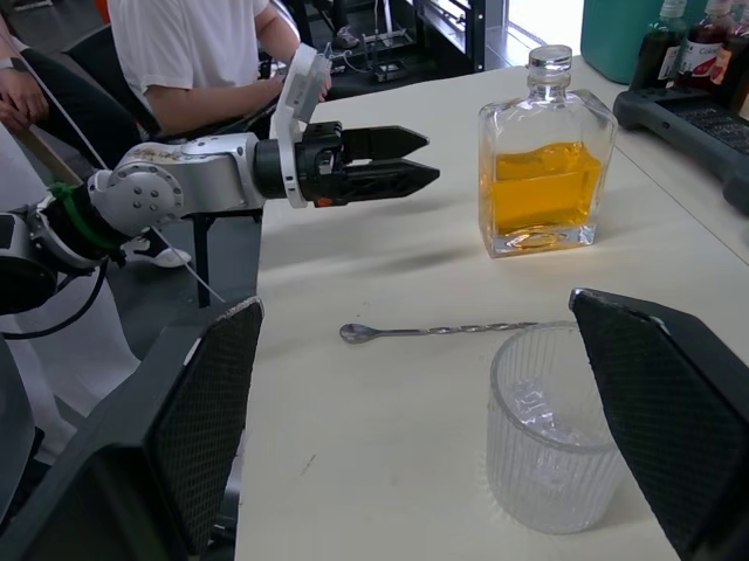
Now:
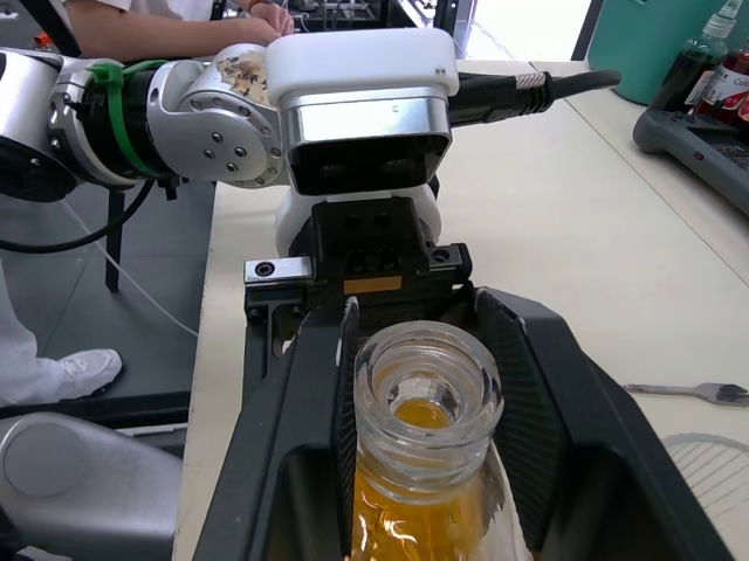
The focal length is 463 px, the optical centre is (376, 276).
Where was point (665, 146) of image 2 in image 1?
[639, 121]
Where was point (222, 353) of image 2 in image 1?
[269, 329]
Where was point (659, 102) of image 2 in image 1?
[635, 81]
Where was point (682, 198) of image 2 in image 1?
[658, 164]
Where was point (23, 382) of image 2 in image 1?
hidden
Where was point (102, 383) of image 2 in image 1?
hidden
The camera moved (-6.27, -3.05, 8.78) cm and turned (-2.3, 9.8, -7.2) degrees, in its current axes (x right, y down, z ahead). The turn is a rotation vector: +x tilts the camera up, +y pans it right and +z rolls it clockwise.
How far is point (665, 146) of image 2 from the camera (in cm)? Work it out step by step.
In image 1: (639, 121)
Lens distortion: small
Corrected for the turn = (639, 121) rotated by (2.3, -9.8, 7.2) degrees = (562, 141)
Parallax in x = 562 - 665 = -103 px
Pixels from centre = 562 - 376 = 186 px
Depth = (focal length · move right - pixels from centre · move ahead) / parallax = (463 · (-6.27) - 186 · 8.78) / (-103) = (-2903.01 - 1633.08) / (-103) = -4536.09 / (-103) = 44.0 cm
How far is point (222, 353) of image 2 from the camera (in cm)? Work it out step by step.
In image 1: (269, 329)
Lens distortion: small
Corrected for the turn = (269, 329) rotated by (2.3, -9.8, 7.2) degrees = (177, 293)
Parallax in y = 293 - 353 = -60 px
Pixels from centre = 293 - 276 = 17 px
Depth = (focal length · move down - pixels from centre · move ahead) / parallax = (463 · (-3.05) - 17 · 8.78) / (-60) = (-1412.15 - 149.26) / (-60) = -1561.41 / (-60) = 26.0 cm
